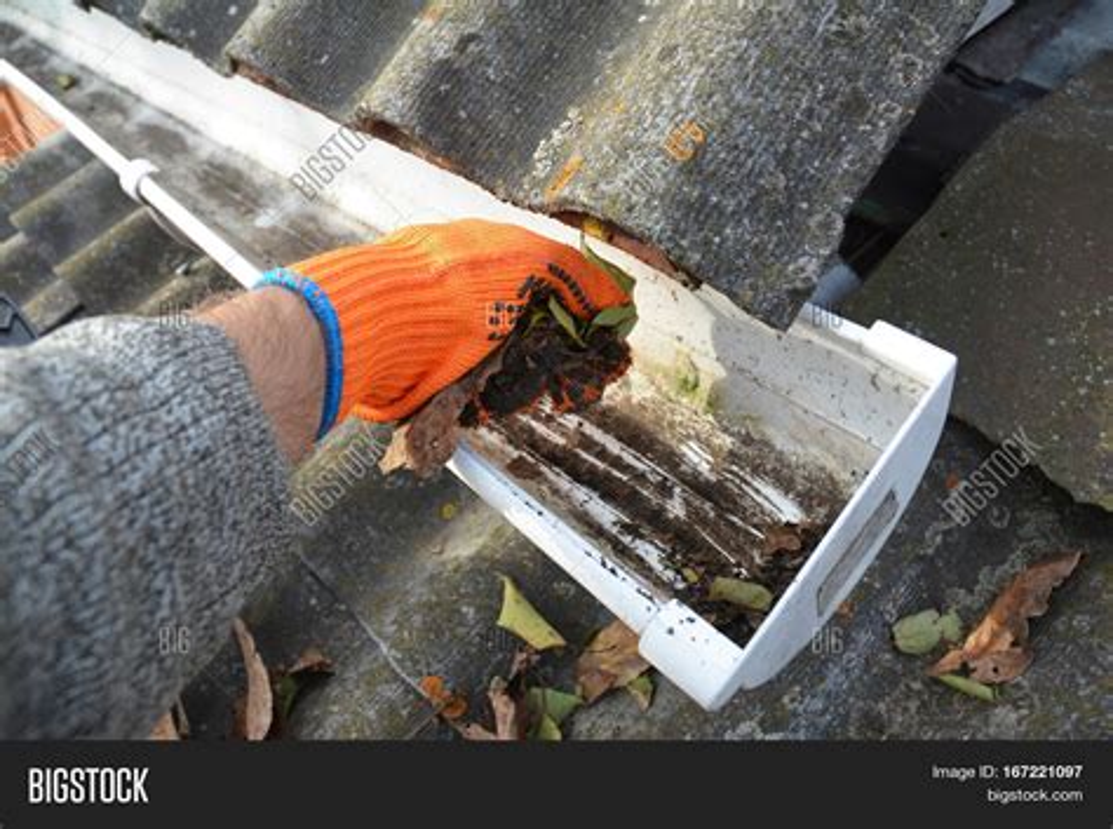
how far apart the blue wristband at (327, 332) and the orange knitted glove at (433, 308)
Report lengths in millimeters. Answer: Approx. 69 millimeters.
size check: the brown fallen leaf at (1008, 625) or the leaf debris in glove at (520, 381), which wins? Answer: The leaf debris in glove.
Judging by the image, how wide do you think the orange knitted glove at (433, 308) is in millimeters? Answer: Approx. 88 millimeters.
If you measured the blue wristband at (327, 332) with a tape, what would you get along its longest side in millimeters? Answer: Approx. 84 millimeters.
